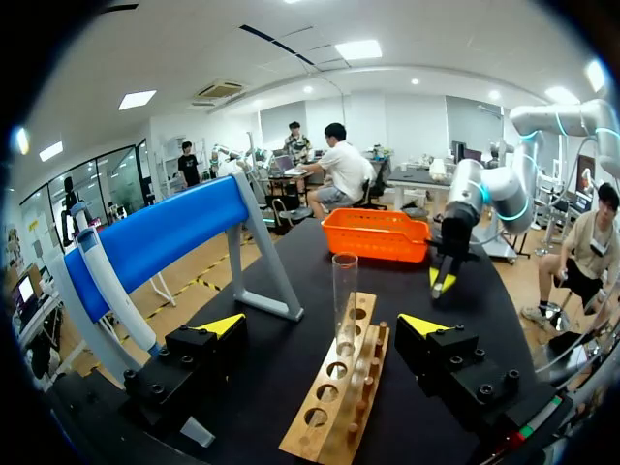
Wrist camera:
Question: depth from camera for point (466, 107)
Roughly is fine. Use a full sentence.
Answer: Seen from the camera, point (466, 107) lies at a depth of 11 feet.

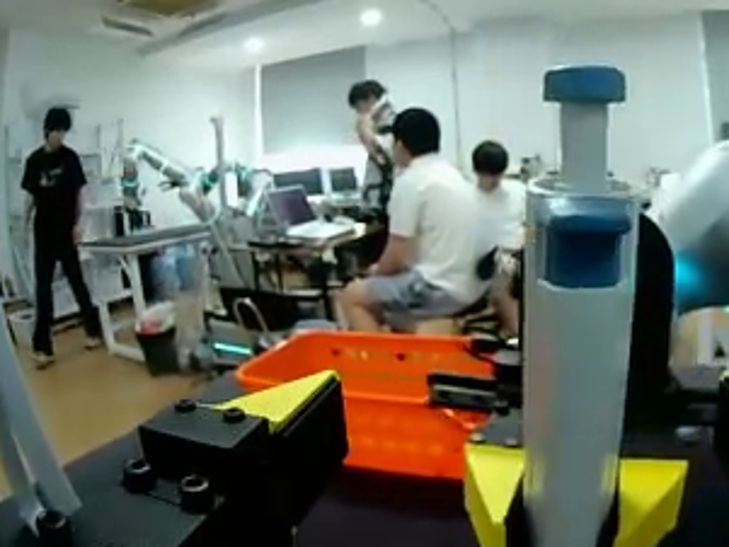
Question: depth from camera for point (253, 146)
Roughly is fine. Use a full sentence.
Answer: Seen from the camera, point (253, 146) lies at a depth of 22 feet.

